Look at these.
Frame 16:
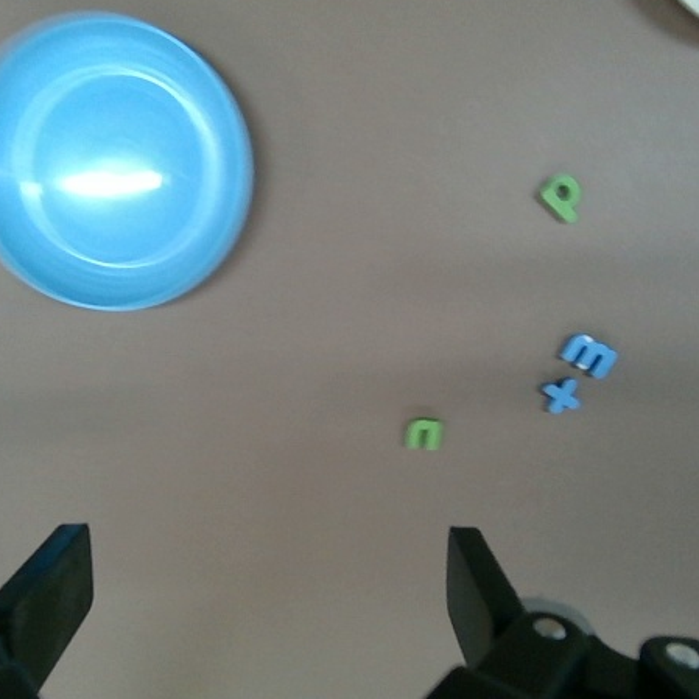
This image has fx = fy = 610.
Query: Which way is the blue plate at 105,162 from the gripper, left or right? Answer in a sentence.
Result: With the gripper as reference, the blue plate at 105,162 sits to the left.
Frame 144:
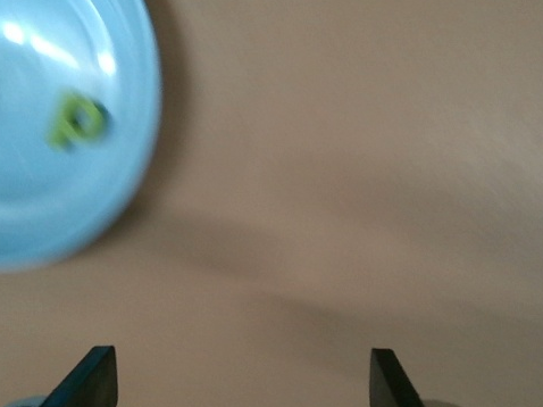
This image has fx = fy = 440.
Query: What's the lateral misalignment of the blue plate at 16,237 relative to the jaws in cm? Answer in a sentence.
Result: The left/right gap between the gripper fingers and the blue plate at 16,237 measures 13.1cm left.
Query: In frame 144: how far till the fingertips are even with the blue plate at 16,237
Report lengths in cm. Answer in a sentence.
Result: The remaining forward travel before the fingers are even with the blue plate at 16,237 is 8.3cm.
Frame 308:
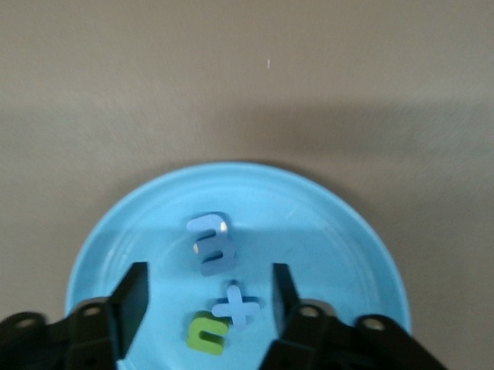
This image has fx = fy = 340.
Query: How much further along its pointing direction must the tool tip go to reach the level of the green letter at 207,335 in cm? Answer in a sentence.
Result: Along where the gripper points, the separation between its tips and the green letter at 207,335 is 5.0cm.
